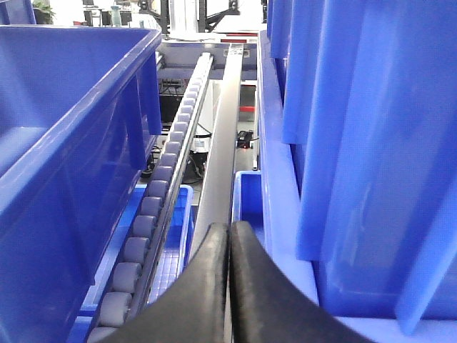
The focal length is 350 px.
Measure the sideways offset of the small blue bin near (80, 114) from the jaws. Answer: Just about 11.6 cm left.
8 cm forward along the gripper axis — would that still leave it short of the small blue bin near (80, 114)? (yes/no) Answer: Yes
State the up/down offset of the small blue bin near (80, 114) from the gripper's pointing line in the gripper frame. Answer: You need 0.4 cm up.
